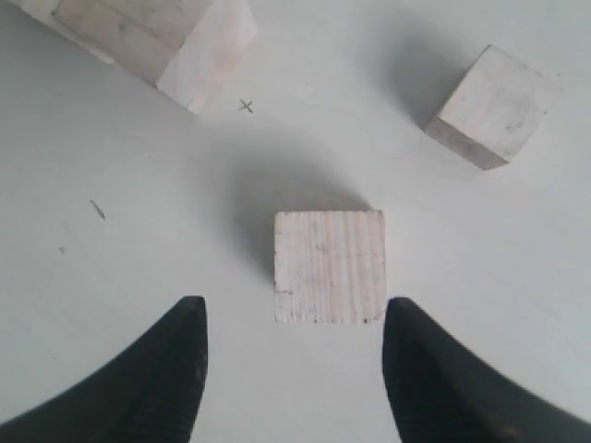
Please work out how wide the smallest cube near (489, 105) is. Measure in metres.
roughly 0.038 metres
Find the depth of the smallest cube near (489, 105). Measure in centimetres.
roughly 20.4 centimetres
